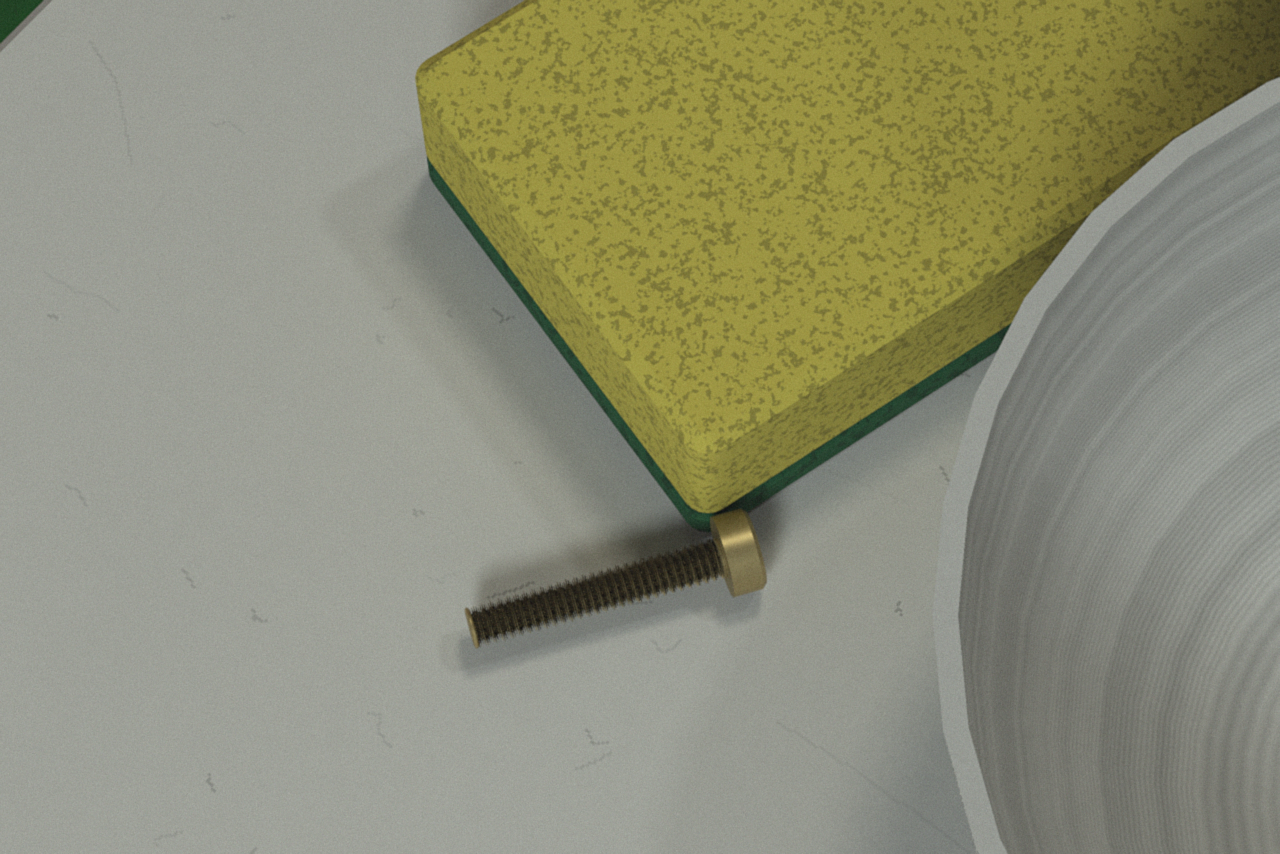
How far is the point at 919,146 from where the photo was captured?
1.830 feet

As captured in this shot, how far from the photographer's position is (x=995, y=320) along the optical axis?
0.567 metres

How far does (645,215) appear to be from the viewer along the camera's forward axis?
0.555m

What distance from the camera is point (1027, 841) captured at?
50.9 cm

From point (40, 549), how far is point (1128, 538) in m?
0.150

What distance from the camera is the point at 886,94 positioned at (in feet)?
1.841

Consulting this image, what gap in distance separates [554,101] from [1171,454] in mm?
96

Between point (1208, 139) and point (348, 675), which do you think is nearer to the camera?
point (1208, 139)

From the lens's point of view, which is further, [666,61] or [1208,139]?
[666,61]

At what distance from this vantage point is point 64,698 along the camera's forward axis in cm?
56.1

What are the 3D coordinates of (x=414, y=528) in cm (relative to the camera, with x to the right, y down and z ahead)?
(-3.1, 1.4, 57.0)

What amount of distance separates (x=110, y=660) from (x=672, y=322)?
90mm

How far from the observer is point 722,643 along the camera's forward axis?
1.845 feet

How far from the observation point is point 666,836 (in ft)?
1.810

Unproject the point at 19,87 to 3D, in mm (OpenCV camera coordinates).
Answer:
(-90, -49, 599)

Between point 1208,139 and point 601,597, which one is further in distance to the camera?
point 601,597

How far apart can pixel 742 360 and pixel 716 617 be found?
3.9cm

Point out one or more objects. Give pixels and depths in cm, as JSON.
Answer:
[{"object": "bolt", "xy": [637, 580], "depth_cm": 55.9}]
